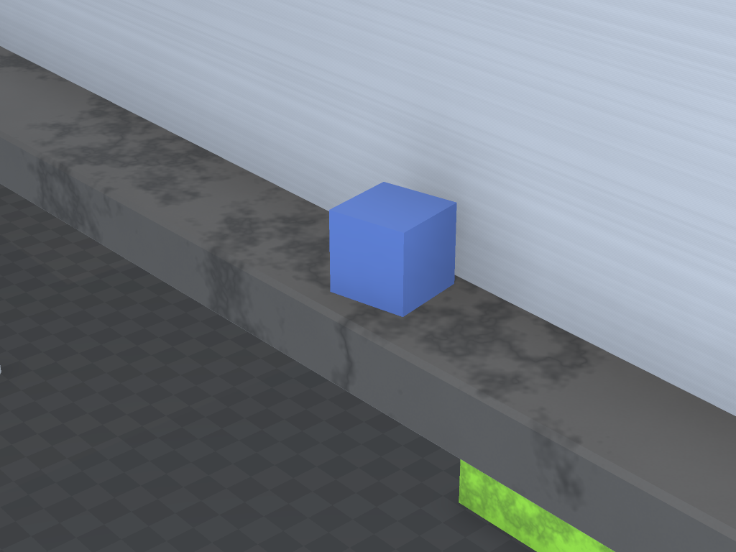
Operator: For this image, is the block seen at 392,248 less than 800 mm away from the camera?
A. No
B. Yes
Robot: B.
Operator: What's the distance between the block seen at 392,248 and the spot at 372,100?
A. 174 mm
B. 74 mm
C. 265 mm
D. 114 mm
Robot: B.
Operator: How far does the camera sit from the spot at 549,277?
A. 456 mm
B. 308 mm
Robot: A.
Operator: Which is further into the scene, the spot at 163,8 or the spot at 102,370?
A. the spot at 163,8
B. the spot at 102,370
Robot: B.
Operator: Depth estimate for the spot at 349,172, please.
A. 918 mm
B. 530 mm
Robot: B.
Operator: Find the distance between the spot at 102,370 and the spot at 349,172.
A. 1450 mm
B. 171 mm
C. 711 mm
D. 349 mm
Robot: A.
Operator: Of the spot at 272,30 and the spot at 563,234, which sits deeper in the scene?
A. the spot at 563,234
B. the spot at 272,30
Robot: B.
